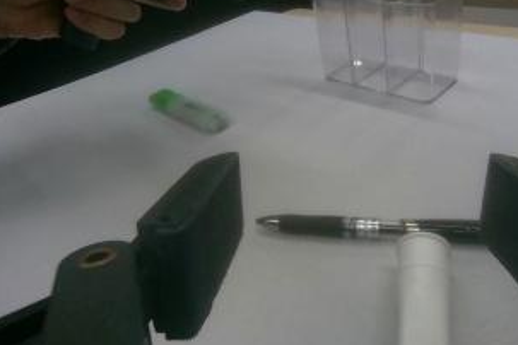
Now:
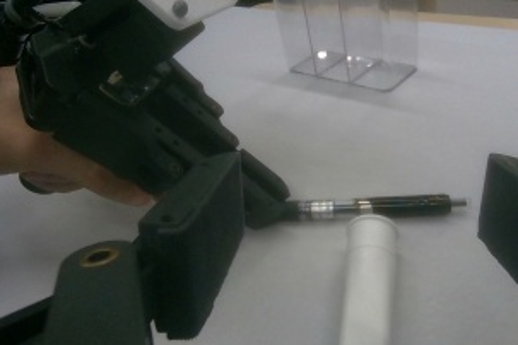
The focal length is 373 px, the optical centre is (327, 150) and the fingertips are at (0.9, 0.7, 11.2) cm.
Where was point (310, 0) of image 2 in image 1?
[352, 9]
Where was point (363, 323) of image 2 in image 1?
[421, 344]
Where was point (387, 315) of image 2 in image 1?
[446, 337]
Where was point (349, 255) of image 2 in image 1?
[401, 274]
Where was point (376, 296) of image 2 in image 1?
[435, 319]
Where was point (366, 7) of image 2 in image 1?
[409, 17]
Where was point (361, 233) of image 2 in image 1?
[413, 251]
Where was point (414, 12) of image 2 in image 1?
[458, 24]
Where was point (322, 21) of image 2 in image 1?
[363, 30]
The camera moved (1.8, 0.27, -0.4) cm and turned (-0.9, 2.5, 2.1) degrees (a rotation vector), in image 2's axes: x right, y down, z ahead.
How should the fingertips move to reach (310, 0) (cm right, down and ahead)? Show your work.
Same point in image 1: (352, 9)
Lens distortion: small
Without the rotation = (352, 9) rotated by (0.9, -2.5, -2.1) degrees = (330, 2)
Shift in x = 330 - 310 = 20 px
Pixels from centre = 330 - 327 = 3 px
Depth = (focal length × move right - pixels from centre × move ahead) / shift = (373 × 1.8 - 3 × (-0.4)) / 20 = (671.4 - (-1.2)) / 20 = 672.6 / 20 = 33.6 cm
Right of the camera = (x - centre x) × depth / focal length = (310 - 327) × 33.6 / 373 = -1.5 cm
Down from the camera = (y - centre y) × depth / focal length = (0 - 150) × 33.6 / 373 = -13.5 cm
From the fingertips = (right, down, depth) - fingertips = (-1.5, -13.5, 33.6) - (0.9, 0.7, 11.2) = (-2.4, -14.2, 22.4) cm
Between the fingers? no
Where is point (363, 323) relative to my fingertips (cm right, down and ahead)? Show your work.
Same point in image 1: (421, 344)
Lens distortion: small
Without the rotation = (421, 344) rotated by (0.9, -2.5, -2.1) degrees = (410, 331)
Shift in x = 410 - 363 = 47 px
Pixels from centre = 410 - 327 = 83 px
Depth = (focal length × move right - pixels from centre × move ahead) / shift = (373 × 1.8 - 83 × (-0.4)) / 47 = (671.4 - (-33.2)) / 47 = 704.6 / 47 = 15.0 cm
Right of the camera = (x - centre x) × depth / focal length = (363 - 327) × 15.0 / 373 = 1.4 cm
Down from the camera = (y - centre y) × depth / focal length = (323 - 150) × 15.0 / 373 = 7.0 cm
From the fingertips = (right, down, depth) - fingertips = (1.4, 7.0, 15.0) - (0.9, 0.7, 11.2) = (0.5, 6.3, 3.8) cm
Between the fingers? no
